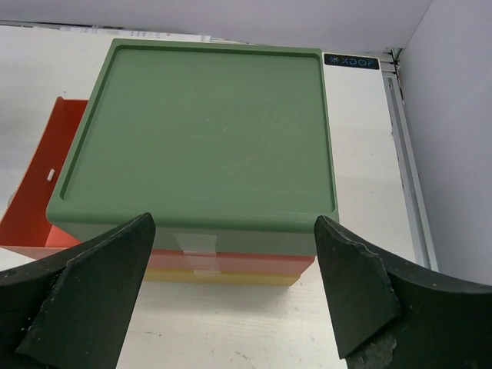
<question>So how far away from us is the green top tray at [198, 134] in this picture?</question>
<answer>23.6 cm, roughly.</answer>
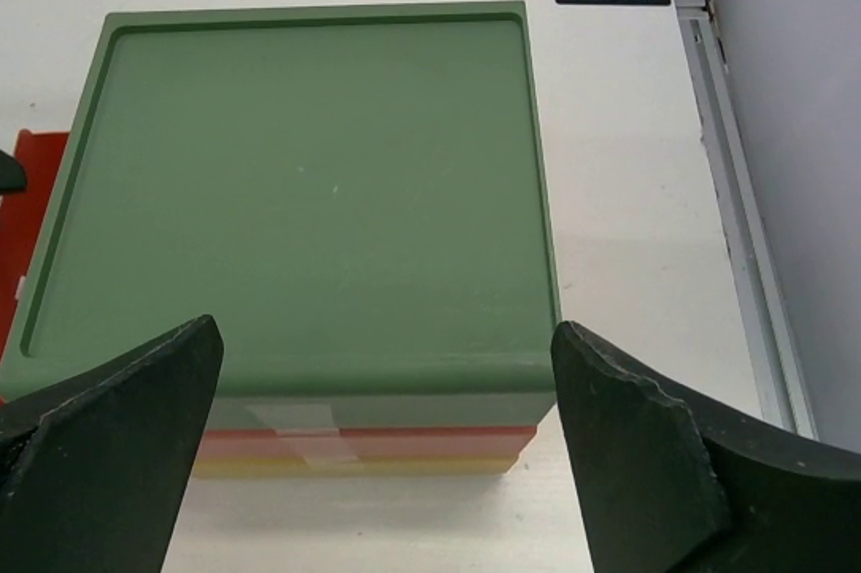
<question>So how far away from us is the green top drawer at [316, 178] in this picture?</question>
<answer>25.0 cm, roughly.</answer>
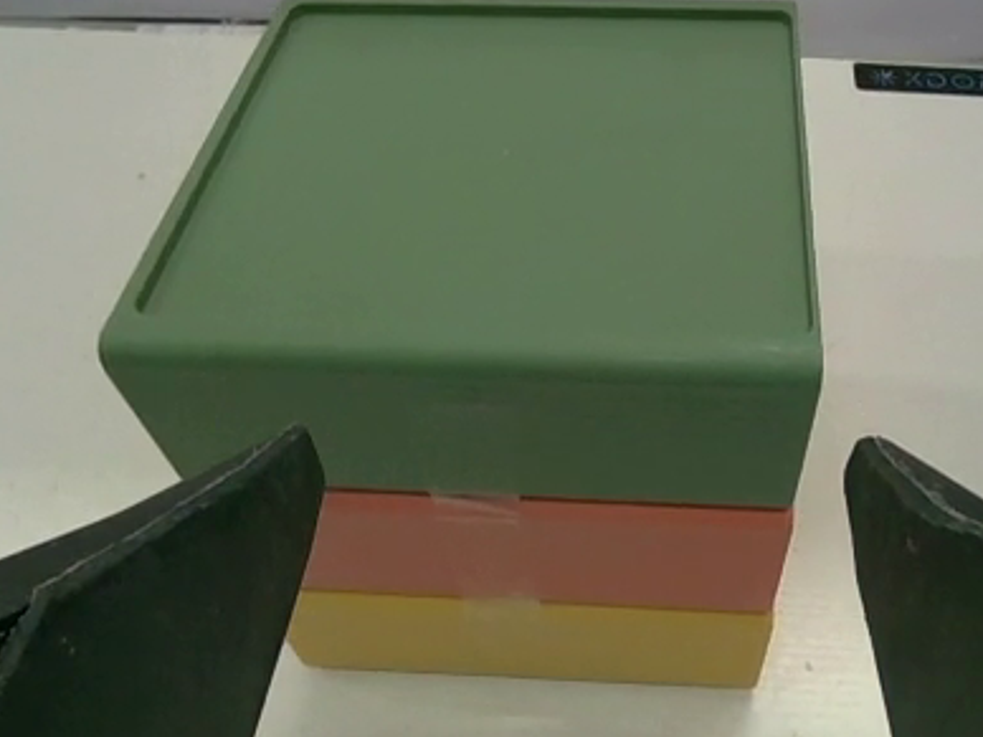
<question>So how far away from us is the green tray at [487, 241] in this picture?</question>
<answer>29.6 cm, roughly.</answer>
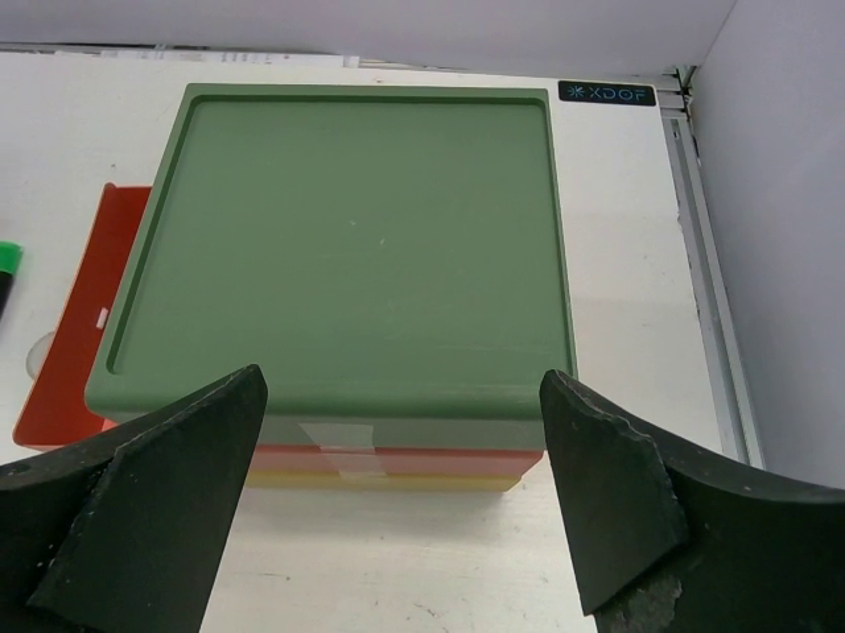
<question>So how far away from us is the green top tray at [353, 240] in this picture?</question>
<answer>23.9 cm, roughly.</answer>
